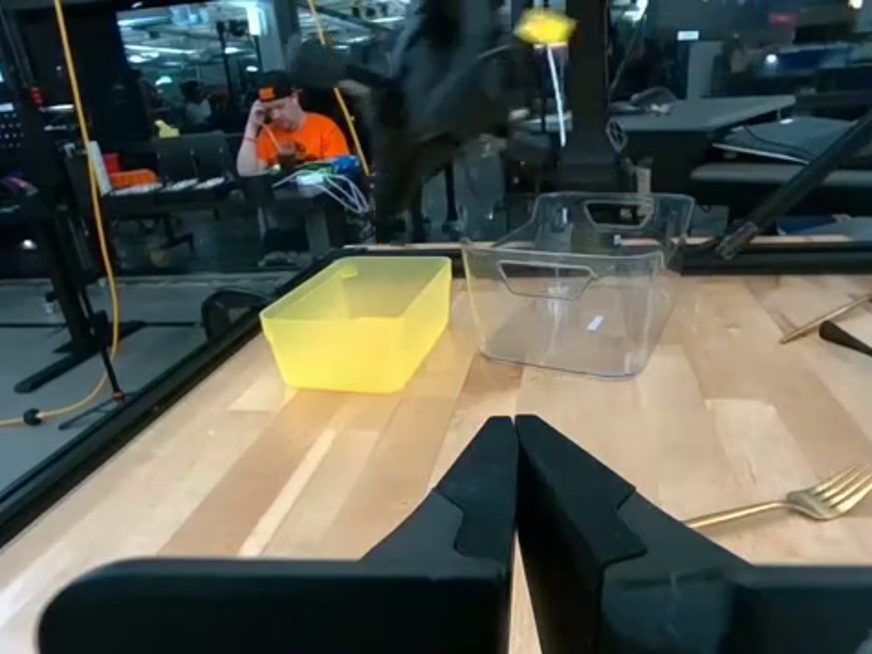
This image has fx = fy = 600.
left/right shift for the gold fork seen at 821,502 (inches)	8 right
side shift to align with the yellow tray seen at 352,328 (inches)	4 left
the yellow tray forward separation from the gripper tips along the approach axis (inches)	14
